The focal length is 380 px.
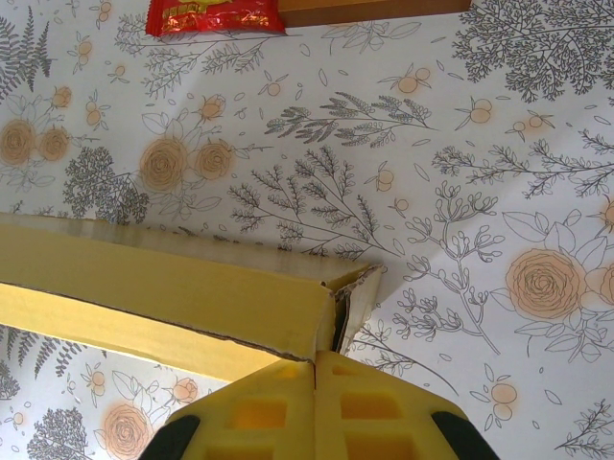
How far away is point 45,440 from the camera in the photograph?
0.281 metres

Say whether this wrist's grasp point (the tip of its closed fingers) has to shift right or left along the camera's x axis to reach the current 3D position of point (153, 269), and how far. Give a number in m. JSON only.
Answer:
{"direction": "left", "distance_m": 0.055}

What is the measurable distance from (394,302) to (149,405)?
0.612 feet

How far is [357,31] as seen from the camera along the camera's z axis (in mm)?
247

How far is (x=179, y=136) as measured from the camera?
0.898 feet

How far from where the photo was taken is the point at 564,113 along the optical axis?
212 mm

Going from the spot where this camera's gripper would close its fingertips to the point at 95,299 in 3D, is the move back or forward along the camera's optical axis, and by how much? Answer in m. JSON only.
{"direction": "forward", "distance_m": 0.026}

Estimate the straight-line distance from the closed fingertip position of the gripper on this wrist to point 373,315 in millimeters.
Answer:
142

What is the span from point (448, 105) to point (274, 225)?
0.132m

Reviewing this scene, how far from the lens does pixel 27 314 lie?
13.7 centimetres

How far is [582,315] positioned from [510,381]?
0.053 metres

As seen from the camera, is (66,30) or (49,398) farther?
(66,30)

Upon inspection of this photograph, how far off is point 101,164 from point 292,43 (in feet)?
0.565

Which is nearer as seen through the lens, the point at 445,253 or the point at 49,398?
the point at 445,253

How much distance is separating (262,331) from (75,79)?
0.310 metres

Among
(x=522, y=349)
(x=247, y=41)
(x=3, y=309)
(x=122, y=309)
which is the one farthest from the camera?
(x=247, y=41)

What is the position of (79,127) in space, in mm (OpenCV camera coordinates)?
(-185, -82, 298)

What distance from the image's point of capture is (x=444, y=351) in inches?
8.55

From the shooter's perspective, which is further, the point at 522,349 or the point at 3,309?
the point at 522,349

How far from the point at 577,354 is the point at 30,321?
259 mm

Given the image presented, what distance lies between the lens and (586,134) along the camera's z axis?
20.8cm

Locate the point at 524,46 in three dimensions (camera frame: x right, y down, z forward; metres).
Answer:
(0.127, -0.109, 0.220)

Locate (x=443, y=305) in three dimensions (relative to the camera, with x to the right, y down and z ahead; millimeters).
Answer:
(79, 44, 219)

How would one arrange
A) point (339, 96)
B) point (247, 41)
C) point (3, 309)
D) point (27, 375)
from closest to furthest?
1. point (3, 309)
2. point (339, 96)
3. point (247, 41)
4. point (27, 375)

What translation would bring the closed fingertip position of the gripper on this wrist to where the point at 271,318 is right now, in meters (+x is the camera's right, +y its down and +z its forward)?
(-0.012, -0.011, 0.010)

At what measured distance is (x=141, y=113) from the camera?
0.932ft

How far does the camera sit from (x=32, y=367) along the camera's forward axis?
0.952 feet
